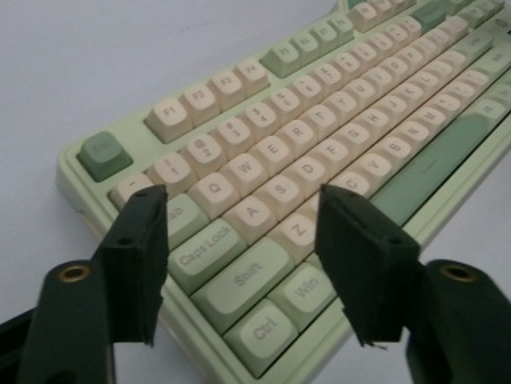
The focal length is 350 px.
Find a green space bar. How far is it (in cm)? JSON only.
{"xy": [406, 191], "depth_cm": 16.3}
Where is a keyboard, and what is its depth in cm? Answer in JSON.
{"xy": [380, 106], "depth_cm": 19.6}
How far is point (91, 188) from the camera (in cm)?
15.5
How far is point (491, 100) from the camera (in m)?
0.207
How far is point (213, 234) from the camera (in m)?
0.143
